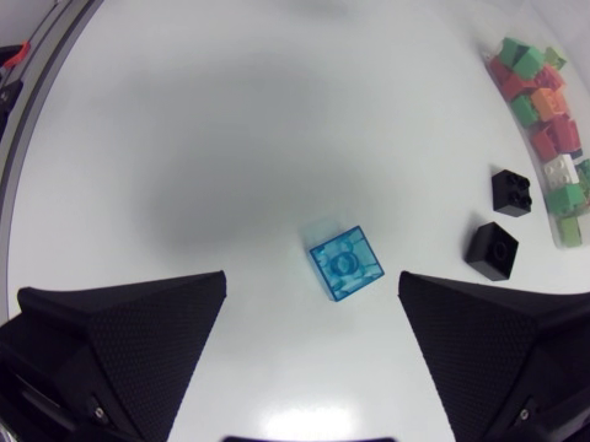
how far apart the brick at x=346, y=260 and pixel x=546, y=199 About 9.0 inches, straight-line.
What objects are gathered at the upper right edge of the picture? Colourful toy bricks
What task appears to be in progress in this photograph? The gripper appears to be positioned to pick up a translucent blue block.
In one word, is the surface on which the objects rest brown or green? White
